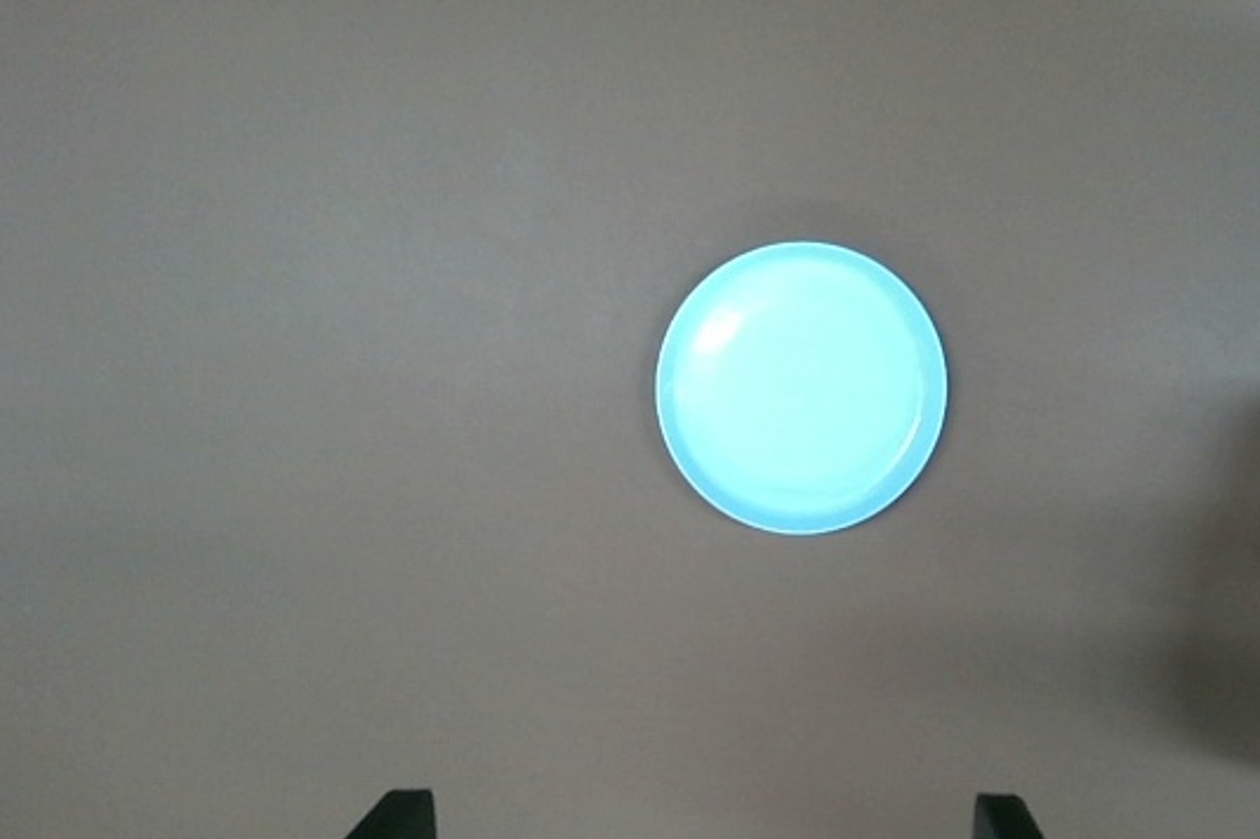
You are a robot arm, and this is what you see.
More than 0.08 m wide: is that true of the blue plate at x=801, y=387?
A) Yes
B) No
A)
